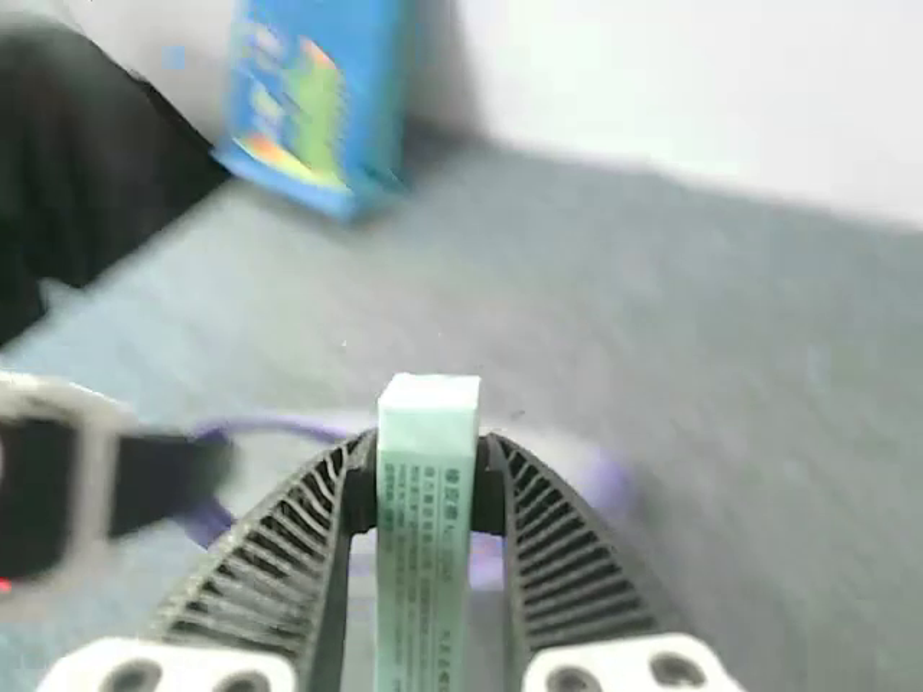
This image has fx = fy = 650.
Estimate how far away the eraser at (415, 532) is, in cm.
12.1
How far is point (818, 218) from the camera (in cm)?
46.8
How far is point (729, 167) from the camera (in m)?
0.492
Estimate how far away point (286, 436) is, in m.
0.437
